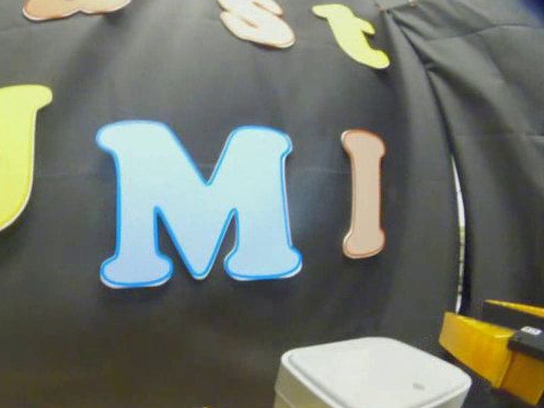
**For the surface at [58, 231] and the bin seen at [361, 403], which is farther from the camera?**
Checking the surface at [58, 231] against the bin seen at [361, 403], the farther from the camera turns out to be the surface at [58, 231].

**For the surface at [299, 271] and the surface at [396, 239], which is farther from the camera?**
Checking the surface at [299, 271] against the surface at [396, 239], the farther from the camera turns out to be the surface at [396, 239].

**For the surface at [321, 377] and the surface at [349, 328], which is farther from the camera?**
Checking the surface at [321, 377] against the surface at [349, 328], the farther from the camera turns out to be the surface at [349, 328].

**For the surface at [215, 82] and the surface at [349, 222], which is farther from the camera?**
Checking the surface at [215, 82] against the surface at [349, 222], the farther from the camera turns out to be the surface at [349, 222].

**The bin seen at [361, 403] is how far from the surface at [321, 377]? (Unit: cm) Roughly is fine.**
The distance of the surface at [321, 377] from the bin seen at [361, 403] is about 7 centimeters.

